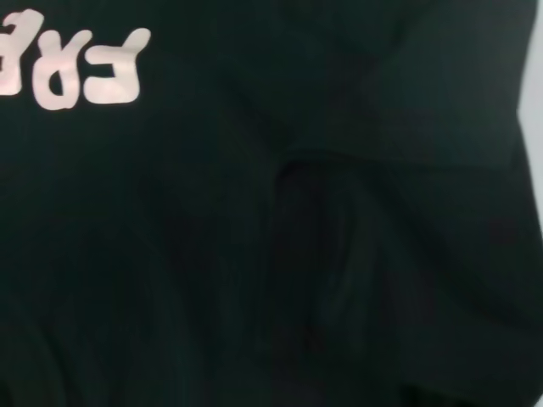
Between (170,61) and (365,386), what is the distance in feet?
0.593

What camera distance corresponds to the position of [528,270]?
0.622 ft

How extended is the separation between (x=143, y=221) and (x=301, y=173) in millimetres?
81

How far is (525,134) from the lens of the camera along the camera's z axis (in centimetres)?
20.4

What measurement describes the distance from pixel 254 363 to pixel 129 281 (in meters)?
0.073

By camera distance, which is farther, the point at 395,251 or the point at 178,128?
the point at 178,128

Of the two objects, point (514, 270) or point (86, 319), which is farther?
point (86, 319)

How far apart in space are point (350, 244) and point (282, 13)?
0.388 ft

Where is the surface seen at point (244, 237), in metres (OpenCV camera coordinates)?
(-0.014, 0.015, 0.228)

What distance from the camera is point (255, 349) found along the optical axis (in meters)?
0.215

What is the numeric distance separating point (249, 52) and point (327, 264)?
11.1cm

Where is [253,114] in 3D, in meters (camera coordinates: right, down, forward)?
(-0.011, -0.042, 0.240)

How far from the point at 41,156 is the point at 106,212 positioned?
0.187 feet

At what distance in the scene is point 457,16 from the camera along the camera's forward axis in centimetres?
21.4

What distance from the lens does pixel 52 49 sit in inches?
11.61

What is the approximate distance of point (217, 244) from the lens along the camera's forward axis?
0.232 meters

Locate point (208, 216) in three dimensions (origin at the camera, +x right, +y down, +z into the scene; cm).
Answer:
(-3.2, 0.6, 23.7)

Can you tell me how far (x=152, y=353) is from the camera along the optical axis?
0.230 meters

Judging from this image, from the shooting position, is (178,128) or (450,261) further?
(178,128)

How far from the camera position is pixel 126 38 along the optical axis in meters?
0.278

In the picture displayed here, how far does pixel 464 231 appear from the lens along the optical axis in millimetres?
199
